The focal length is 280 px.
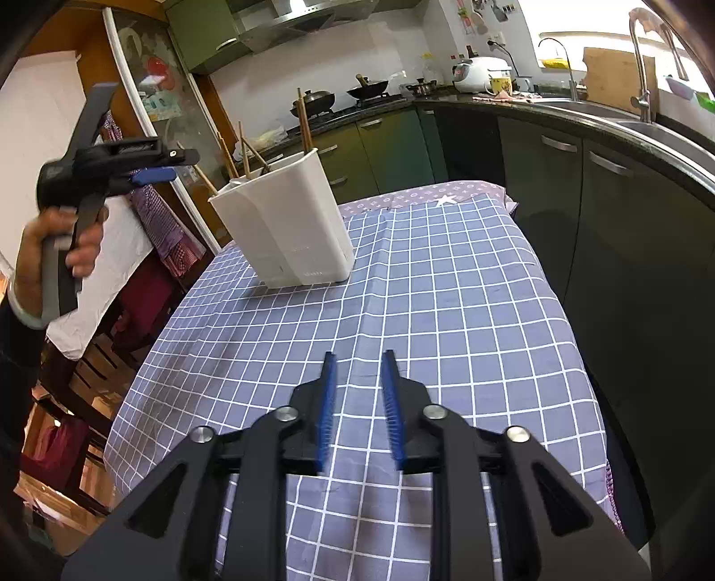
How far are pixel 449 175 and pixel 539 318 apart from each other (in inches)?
57.84

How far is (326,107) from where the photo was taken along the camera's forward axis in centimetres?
152.4

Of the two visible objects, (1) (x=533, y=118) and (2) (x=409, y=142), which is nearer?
(1) (x=533, y=118)

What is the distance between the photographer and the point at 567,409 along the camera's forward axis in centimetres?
14.5

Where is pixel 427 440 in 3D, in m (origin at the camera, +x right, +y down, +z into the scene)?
(0.021, 0.041, 0.069)

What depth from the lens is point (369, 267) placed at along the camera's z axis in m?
0.344

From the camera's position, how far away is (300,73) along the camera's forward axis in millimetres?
1564

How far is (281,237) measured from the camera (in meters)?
0.311

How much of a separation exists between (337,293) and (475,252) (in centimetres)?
17.4

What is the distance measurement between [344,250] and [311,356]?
0.133 m

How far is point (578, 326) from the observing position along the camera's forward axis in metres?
0.703

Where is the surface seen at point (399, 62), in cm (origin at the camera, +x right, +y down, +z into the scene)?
(34.6, -181.8, 156.3)

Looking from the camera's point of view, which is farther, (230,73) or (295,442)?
(230,73)

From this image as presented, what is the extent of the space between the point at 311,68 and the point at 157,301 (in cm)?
193.5

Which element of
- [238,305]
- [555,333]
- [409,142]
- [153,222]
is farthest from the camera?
[409,142]

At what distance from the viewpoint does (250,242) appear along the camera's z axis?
0.329 meters

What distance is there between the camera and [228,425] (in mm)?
235

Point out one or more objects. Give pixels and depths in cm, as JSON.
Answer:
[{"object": "holder", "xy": [286, 228], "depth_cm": 29.9}]
